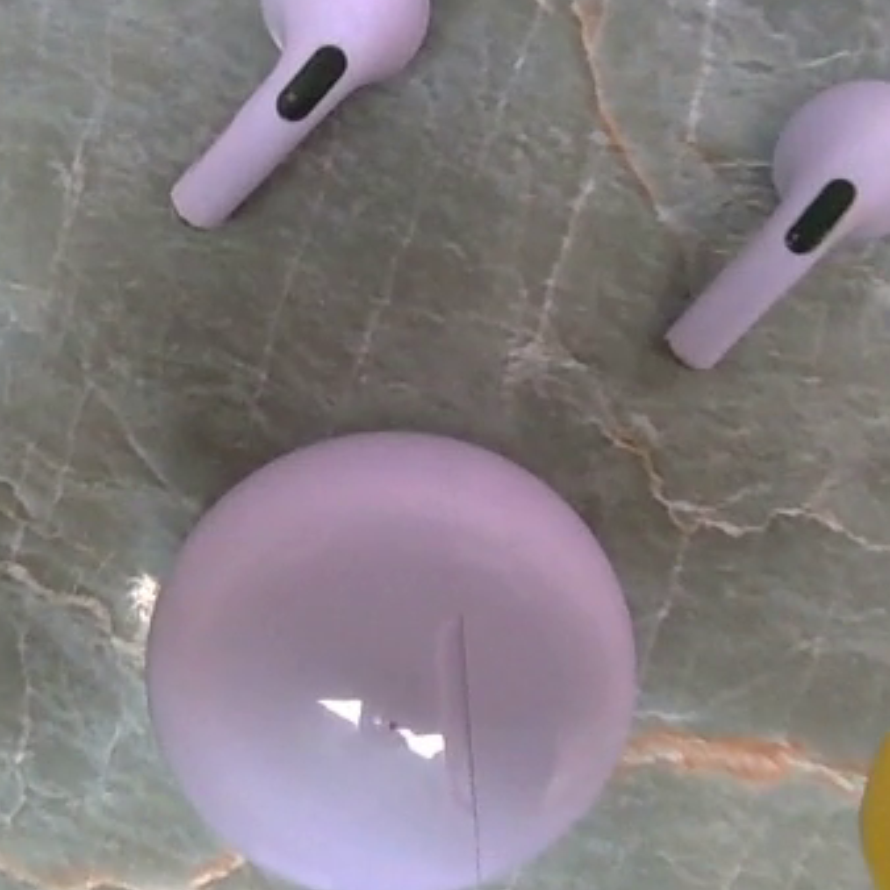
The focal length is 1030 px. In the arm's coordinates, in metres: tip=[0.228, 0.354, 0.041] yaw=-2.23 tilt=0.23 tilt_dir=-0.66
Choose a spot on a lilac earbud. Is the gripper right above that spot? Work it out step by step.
Lilac earbud: at (346, 1)
Where the gripper would land: (393, 745)
Error right in the image ≈ -0.003 m
Error up in the image ≈ 0.068 m
Image right, in the arm's axes = (cos(yaw), sin(yaw)) = (cos(-2.23), sin(-2.23)) = (-0.612, -0.790)
Image up, in the arm's axes = (-sin(yaw), cos(yaw)) = (0.790, -0.612)
Move = error right × image right + error up × image up = -0.003 × (-0.612, -0.790) + 0.068 × (0.790, -0.612) = (0.056, -0.039) m
New position = tip + move = (0.228, 0.354) + (0.056, -0.039) = (0.284, 0.315) m
Length of the move = √(0.056² + (-0.039)²) = 0.068 m
Lined up (within 0.02 m)? 0.068 ≥ 0.02, so no
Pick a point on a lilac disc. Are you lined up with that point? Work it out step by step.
Lilac disc: at (393, 656)
Where the gripper would land: (393, 745)
Error right in the image ≈ 0.000 m
Error up in the image ≈ 0.009 m
Image right, in the arm's axes = (cos(yaw), sin(yaw)) = (cos(-2.23), sin(-2.23)) = (-0.612, -0.790)
Image up, in the arm's axes = (-sin(yaw), cos(yaw)) = (0.790, -0.612)
Move = error right × image right + error up × image up = 0.000 × (-0.612, -0.790) + 0.009 × (0.790, -0.612) = (0.007, -0.006) m
New position = tip + move = (0.228, 0.354) + (0.007, -0.006) = (0.235, 0.348) m
Length of the move = √(0.007² + (-0.006)²) = 0.009 m
Lined up (within 0.02 m)? 0.009 < 0.02, so yes
